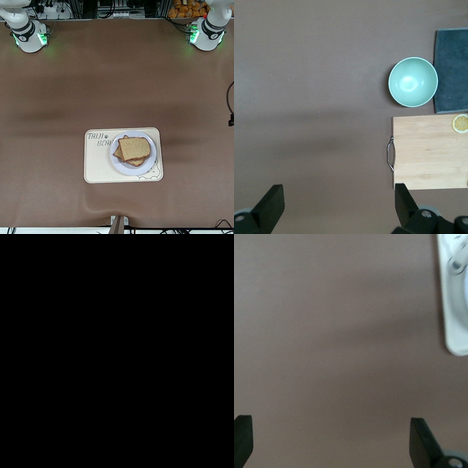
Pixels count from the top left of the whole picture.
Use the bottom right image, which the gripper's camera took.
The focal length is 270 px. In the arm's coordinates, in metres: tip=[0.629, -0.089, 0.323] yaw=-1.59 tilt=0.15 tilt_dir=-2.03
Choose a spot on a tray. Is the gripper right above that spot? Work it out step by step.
Tray: pixel (457, 337)
Spot straight below the gripper: (318, 338)
Gap right in the picture: about 0.268 m
Gap up in the picture: about -0.011 m
Picture right, in the arm's axes = (cos(yaw), sin(yaw)) = (cos(-1.59), sin(-1.59)) = (-0.019, -1.000)
Picture up, in the arm's axes = (-sin(yaw), cos(yaw)) = (1.000, -0.019)
Move = gap right * picture right + gap up * picture up = 0.268 * (-0.019, -1.000) + (-0.011) * (1.000, -0.019) = (-0.016, -0.268) m
Target = tip + move = (0.629, -0.089) + (-0.016, -0.268) = (0.613, -0.357) m
Distance to move = sqrt((-0.016)^2 + (-0.268)^2) = 0.268 m
Lined up (within 0.02 m)? 0.268 >= 0.02, so no
